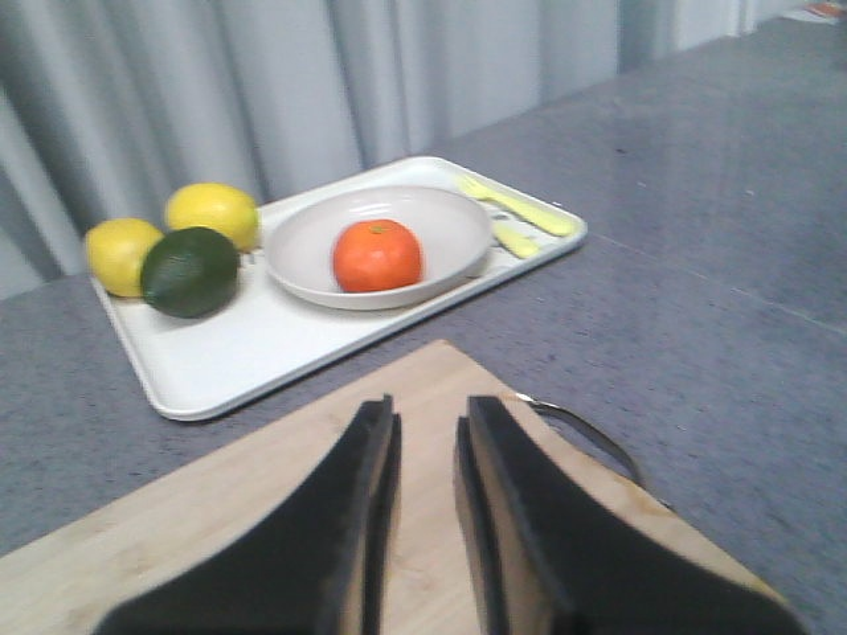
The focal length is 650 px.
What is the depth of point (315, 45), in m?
0.68
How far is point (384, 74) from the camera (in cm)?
73.8
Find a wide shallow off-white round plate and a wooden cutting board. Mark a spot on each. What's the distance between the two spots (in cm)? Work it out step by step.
Wide shallow off-white round plate: at (451, 225), depth ≈ 60.2 cm
Wooden cutting board: at (69, 576), depth ≈ 31.0 cm
Gap across the image ≈ 27.5 cm
Depth gap = 60.2 - 31.0 = 29.2 cm
Straight-line distance = sqrt(gap across the image^2 + depth gap^2) = sqrt(27.5^2 + 29.2^2) = 40.1 cm
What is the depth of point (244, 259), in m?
0.60
